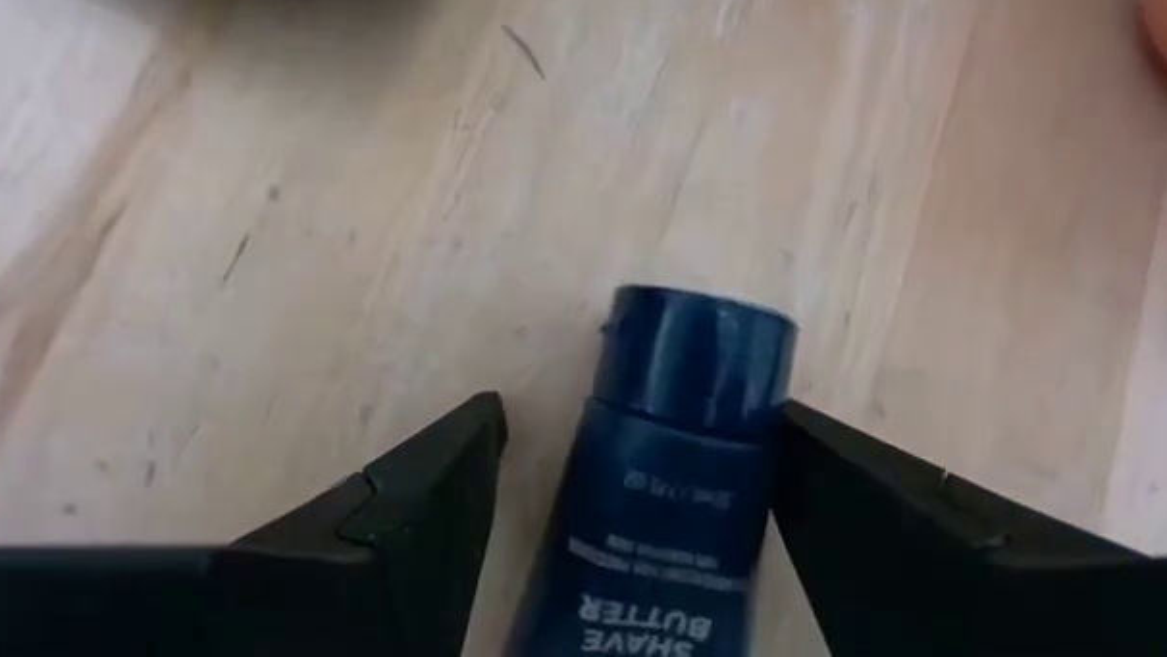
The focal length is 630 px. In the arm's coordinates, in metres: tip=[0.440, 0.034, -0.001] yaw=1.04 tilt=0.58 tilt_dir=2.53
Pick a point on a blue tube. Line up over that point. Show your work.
Blue tube: pixel (669, 469)
Spot straight below the gripper: (625, 420)
Offset right in the picture ≈ 0.002 m
Offset up in the picture ≈ -0.007 m
Picture right, in the arm's axes = (cos(yaw), sin(yaw)) = (cos(1.04), sin(1.04)) = (0.506, 0.862)
Picture up, in the arm's axes = (-sin(yaw), cos(yaw)) = (-0.862, 0.506)
Move = offset right × picture right + offset up × picture up = 0.002 × (0.506, 0.862) + (-0.007) × (-0.862, 0.506) = (0.007, -0.002) m
New position = tip + move = (0.440, 0.034) + (0.007, -0.002) = (0.447, 0.032) m
Distance to move = √(0.007² + (-0.002)²) = 0.007 m
Lined up to begin with (within 0.02 m)? 0.007 < 0.02, so yes
